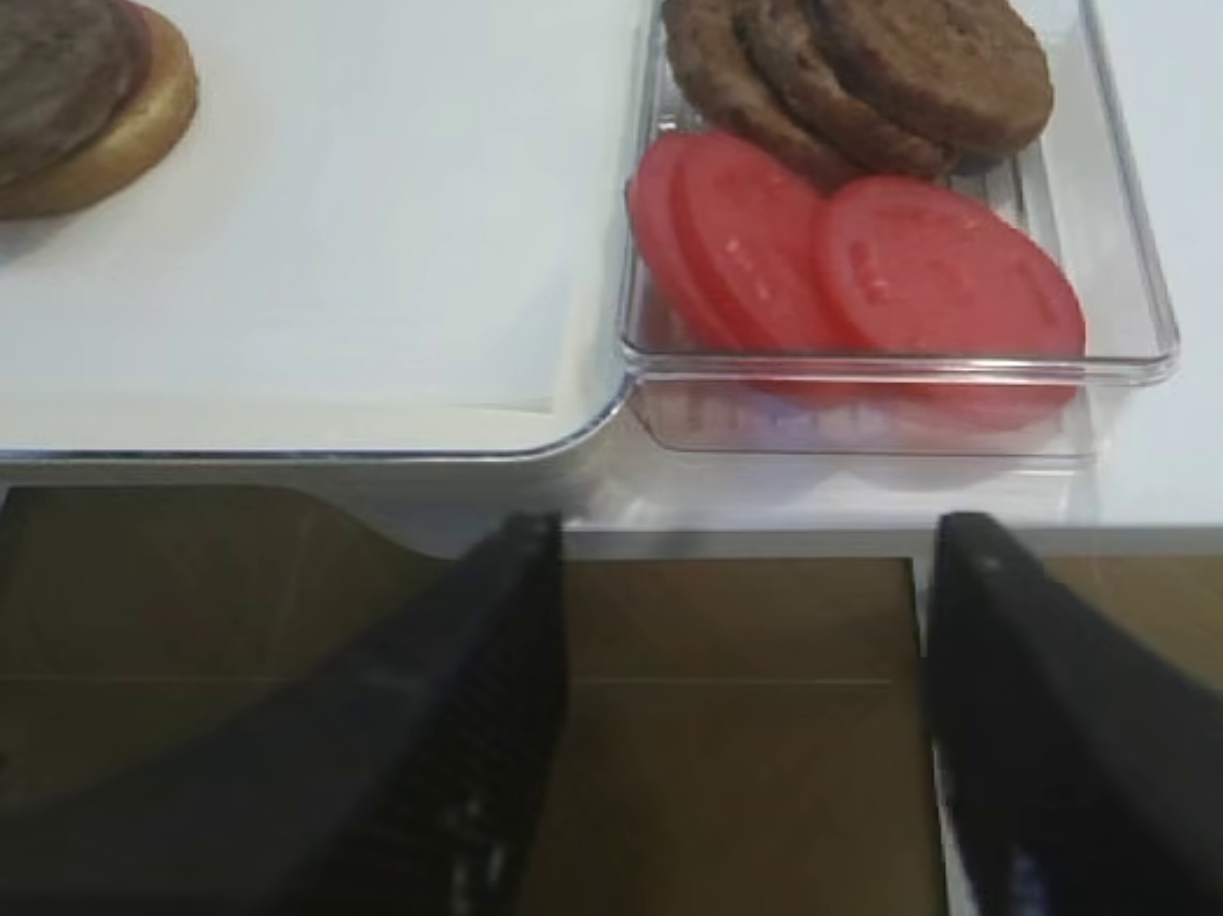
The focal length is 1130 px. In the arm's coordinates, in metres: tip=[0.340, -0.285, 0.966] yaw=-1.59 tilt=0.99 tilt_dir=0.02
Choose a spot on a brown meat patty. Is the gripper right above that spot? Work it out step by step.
Brown meat patty: pixel (923, 36)
Going straight down, the gripper lands at: (783, 879)
Gap right in the image ≈ 0.046 m
Gap up in the image ≈ 0.221 m
Image right, in the arm's axes = (cos(yaw), sin(yaw)) = (cos(-1.59), sin(-1.59)) = (-0.019, -1.000)
Image up, in the arm's axes = (-sin(yaw), cos(yaw)) = (1.000, -0.019)
Move = gap right · image right + gap up · image up = 0.046 · (-0.019, -1.000) + 0.221 · (1.000, -0.019) = (0.220, -0.050) m
Goal = tip + move = (0.340, -0.285) + (0.220, -0.050) = (0.560, -0.335) m
Distance to move = √(0.220² + (-0.050)²) = 0.226 m
Lined up (within 0.02 m)? 0.226 ≥ 0.02, so no
